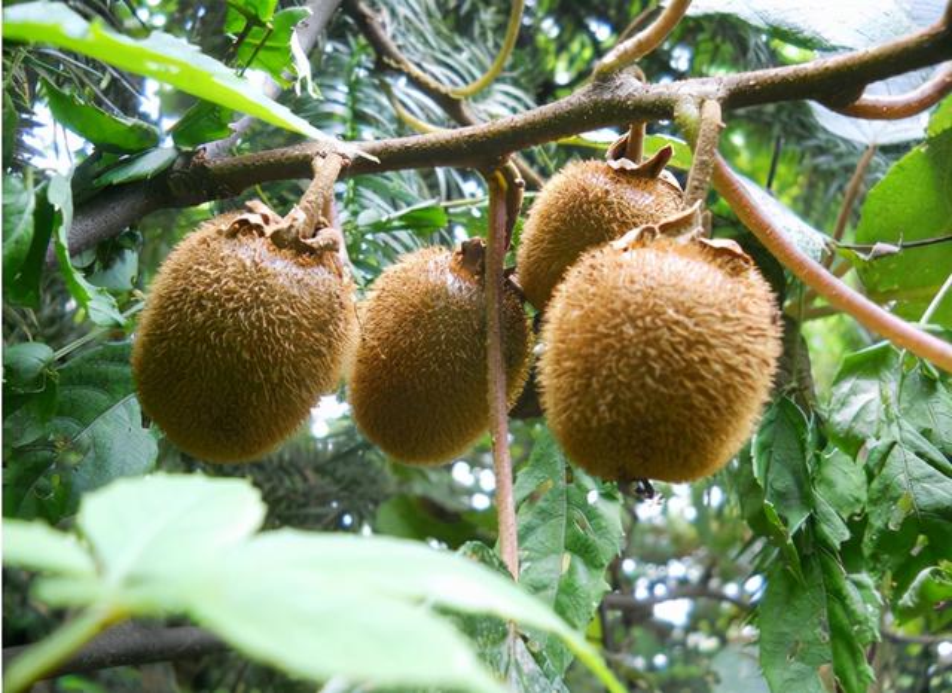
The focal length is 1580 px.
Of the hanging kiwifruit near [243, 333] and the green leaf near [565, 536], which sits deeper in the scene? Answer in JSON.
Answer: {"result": "green leaf"}
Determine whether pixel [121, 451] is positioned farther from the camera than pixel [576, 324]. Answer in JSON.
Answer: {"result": true}
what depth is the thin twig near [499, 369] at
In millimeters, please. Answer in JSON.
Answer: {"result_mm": 377}
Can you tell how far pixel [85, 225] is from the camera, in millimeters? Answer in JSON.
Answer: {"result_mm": 404}
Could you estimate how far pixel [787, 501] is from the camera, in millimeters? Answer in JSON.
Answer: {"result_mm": 434}
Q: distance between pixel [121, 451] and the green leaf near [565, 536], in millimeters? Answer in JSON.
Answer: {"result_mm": 120}
